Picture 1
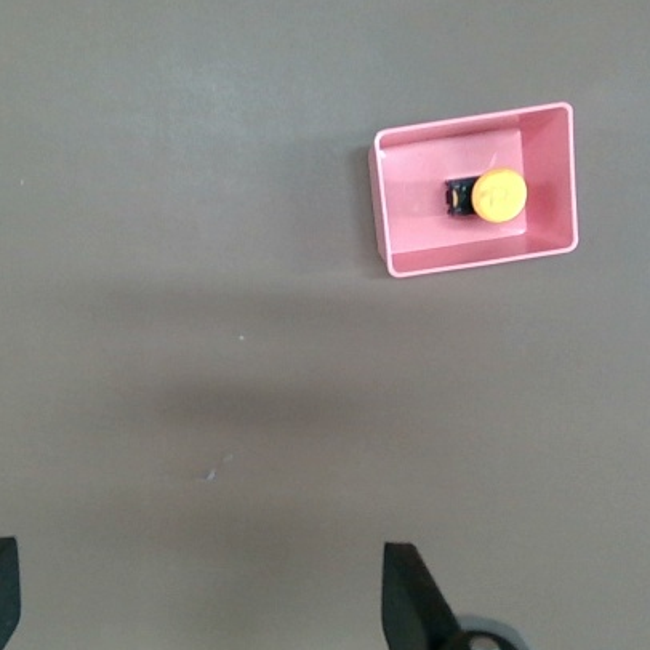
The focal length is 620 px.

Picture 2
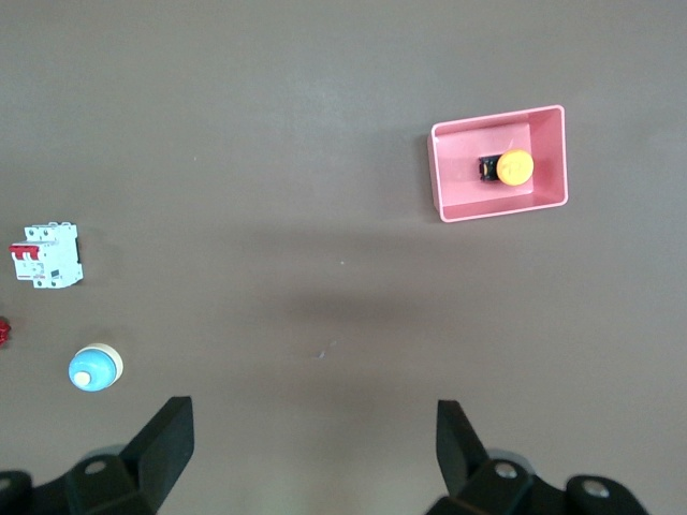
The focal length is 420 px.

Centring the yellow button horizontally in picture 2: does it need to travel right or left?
Left.
